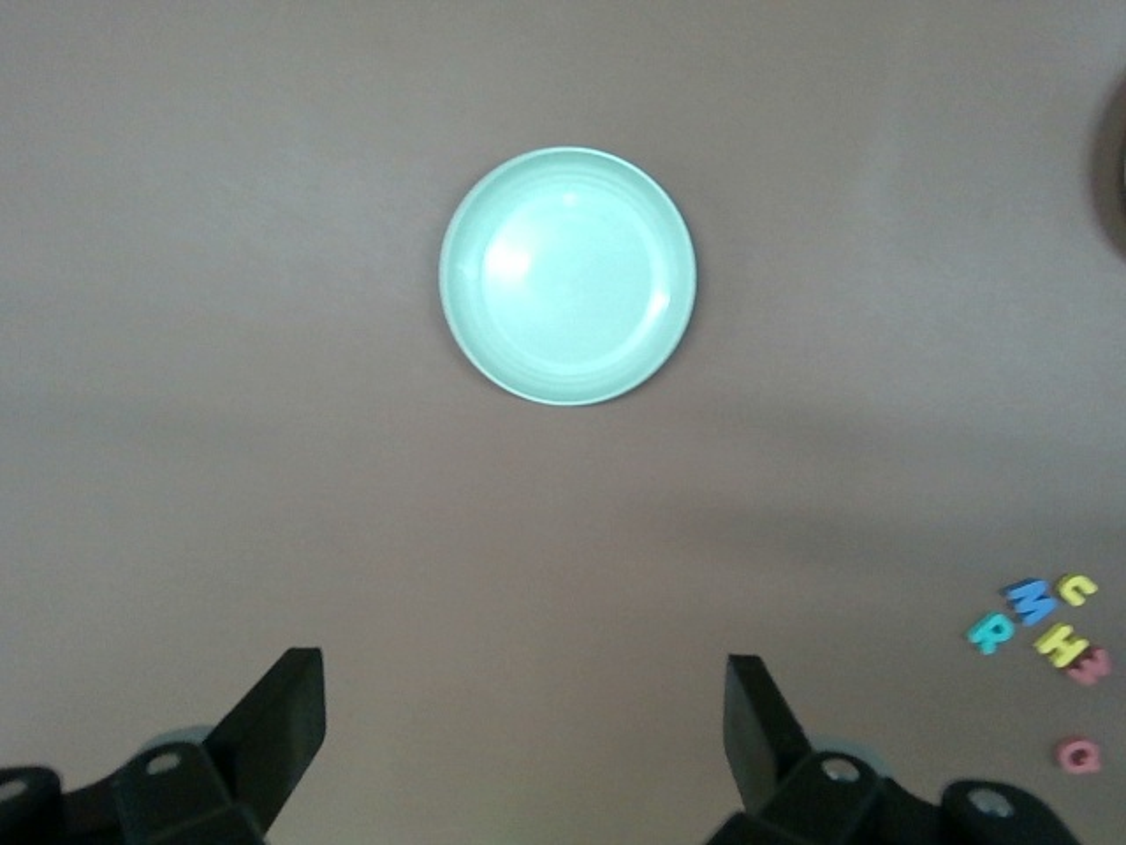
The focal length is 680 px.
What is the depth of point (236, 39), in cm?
53.4
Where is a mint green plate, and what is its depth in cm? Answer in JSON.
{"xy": [569, 263], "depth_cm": 55.6}
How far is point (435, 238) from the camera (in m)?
0.56
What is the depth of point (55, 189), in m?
0.56
